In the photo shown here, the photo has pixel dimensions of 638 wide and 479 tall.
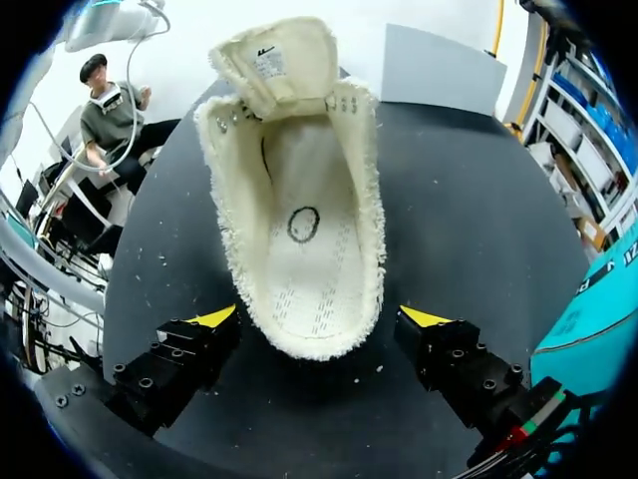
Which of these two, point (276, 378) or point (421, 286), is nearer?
point (276, 378)

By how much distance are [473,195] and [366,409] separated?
0.214m

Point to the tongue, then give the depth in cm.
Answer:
[274, 65], 11.9 cm

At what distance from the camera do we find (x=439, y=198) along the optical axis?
0.567 feet

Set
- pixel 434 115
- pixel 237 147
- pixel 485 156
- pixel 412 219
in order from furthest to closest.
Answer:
1. pixel 434 115
2. pixel 485 156
3. pixel 412 219
4. pixel 237 147

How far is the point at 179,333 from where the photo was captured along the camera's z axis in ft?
0.213

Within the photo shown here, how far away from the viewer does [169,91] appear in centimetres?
98.9

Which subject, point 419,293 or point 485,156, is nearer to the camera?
point 419,293

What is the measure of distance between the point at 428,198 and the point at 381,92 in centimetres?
21.4

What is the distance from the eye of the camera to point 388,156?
0.670 feet

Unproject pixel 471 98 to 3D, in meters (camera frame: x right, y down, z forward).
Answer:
(0.295, -0.268, 0.261)

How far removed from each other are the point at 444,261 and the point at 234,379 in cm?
17.2

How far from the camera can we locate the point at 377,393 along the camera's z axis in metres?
0.100

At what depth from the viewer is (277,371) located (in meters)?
0.111

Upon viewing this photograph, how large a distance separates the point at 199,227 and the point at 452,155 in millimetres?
289

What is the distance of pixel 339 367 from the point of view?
111mm

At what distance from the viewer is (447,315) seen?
0.120m

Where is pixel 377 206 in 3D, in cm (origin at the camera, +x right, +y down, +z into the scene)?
(2.7, -1.4, 9.5)
